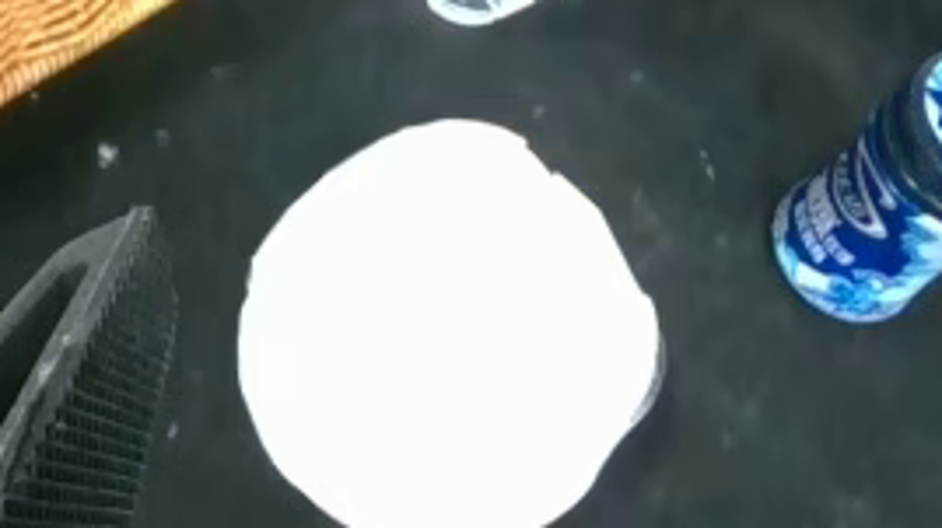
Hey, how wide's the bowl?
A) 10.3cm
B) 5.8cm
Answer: A) 10.3cm
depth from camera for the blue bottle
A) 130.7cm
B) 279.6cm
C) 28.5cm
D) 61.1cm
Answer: C) 28.5cm
